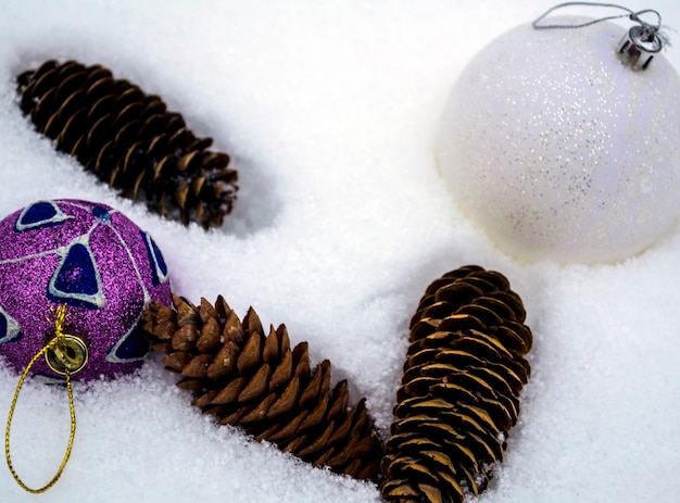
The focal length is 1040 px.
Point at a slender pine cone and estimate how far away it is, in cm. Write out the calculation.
Position in the image: (264, 385)
Opposite edges: (149, 309), (379, 463)
Apparent size = sqrt((379 - 149)**2 + (463 - 309)**2) = 277 px
True size ~ 9.2 cm
Depth = focal length * true size / apparent size = 1040 * 9.2 / 277 = 34.5 cm
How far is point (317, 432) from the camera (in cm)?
35.0
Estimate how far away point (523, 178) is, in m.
0.383
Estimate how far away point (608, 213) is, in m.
0.382
